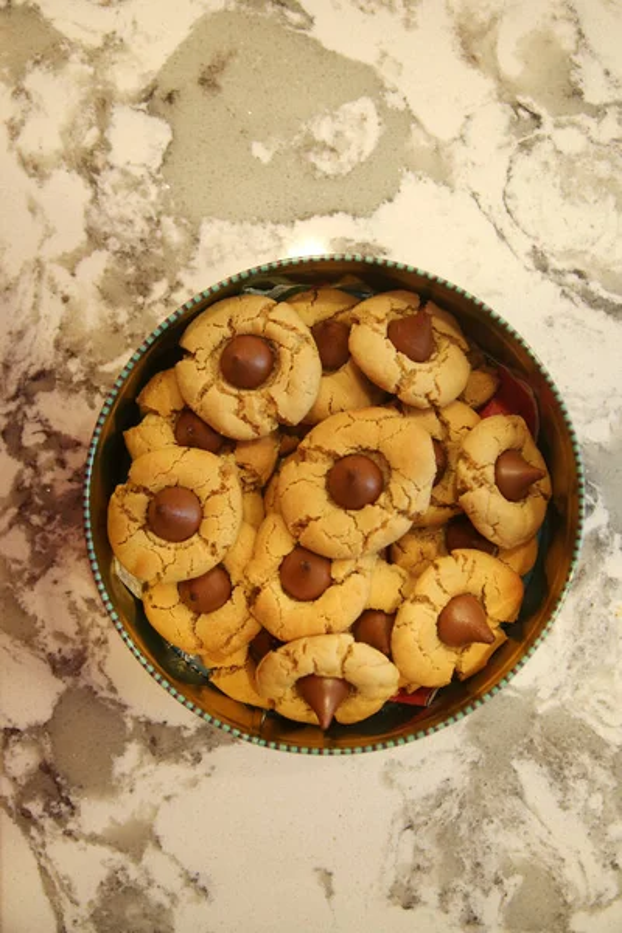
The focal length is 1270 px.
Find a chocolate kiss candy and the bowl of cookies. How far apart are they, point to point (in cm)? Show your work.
Chocolate kiss candy: at (174, 513), depth ≈ 47.5 cm
Bowl of cookies: at (331, 503), depth ≈ 47.8 cm
Gap in the image plane ≈ 5.9 cm
Depth gap = 47.8 − 47.5 = 0.3 cm
Total distance = √(gap in the image plane² + depth gap²) = √(5.9² + 0.3²) = 5.9 cm
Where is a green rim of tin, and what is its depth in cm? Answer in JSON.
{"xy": [126, 375], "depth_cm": 48.5}
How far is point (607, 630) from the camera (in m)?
0.56
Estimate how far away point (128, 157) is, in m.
0.56
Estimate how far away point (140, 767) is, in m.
0.56
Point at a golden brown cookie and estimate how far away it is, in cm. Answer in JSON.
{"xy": [356, 482], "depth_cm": 46.9}
